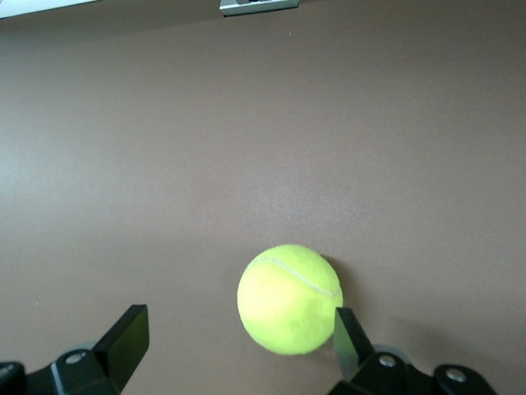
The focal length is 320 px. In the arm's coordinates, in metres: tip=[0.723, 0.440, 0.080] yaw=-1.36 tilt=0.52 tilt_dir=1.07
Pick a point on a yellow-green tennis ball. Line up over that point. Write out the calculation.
Yellow-green tennis ball: pixel (289, 290)
Going straight down, the gripper lands at: (262, 309)
Error right in the picture ≈ 0.017 m
Error up in the picture ≈ 0.011 m
Picture right, in the arm's axes = (cos(yaw), sin(yaw)) = (cos(-1.36), sin(-1.36)) = (0.209, -0.978)
Picture up, in the arm's axes = (-sin(yaw), cos(yaw)) = (0.978, 0.209)
Move = error right × picture right + error up × picture up = 0.017 × (0.209, -0.978) + 0.011 × (0.978, 0.209) = (0.014, -0.014) m
New position = tip + move = (0.723, 0.440) + (0.014, -0.014) = (0.737, 0.426) m
Length of the move = √(0.014² + (-0.014)²) = 0.01980 m
Lined up before moving (within 0.02 m)? 0.01980 < 0.02, so yes
